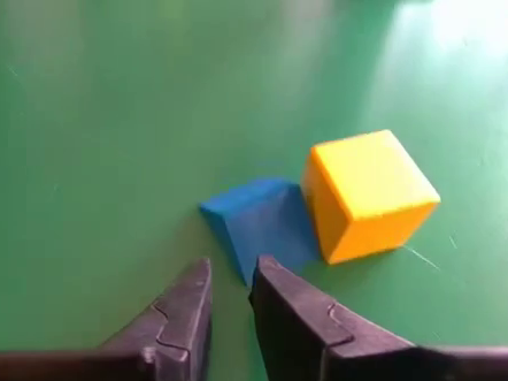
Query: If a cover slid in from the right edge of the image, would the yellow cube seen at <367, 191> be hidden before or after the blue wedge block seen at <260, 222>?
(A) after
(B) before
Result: (B)
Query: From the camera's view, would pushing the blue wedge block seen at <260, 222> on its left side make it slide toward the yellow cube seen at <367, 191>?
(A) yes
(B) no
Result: (A)
